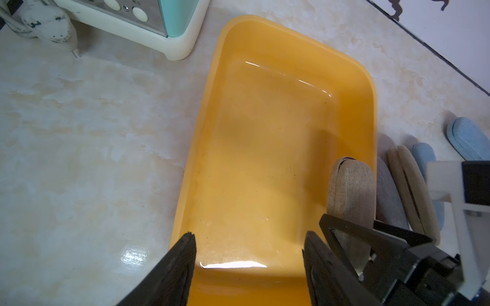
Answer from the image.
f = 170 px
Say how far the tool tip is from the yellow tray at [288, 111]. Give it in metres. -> about 0.233 m
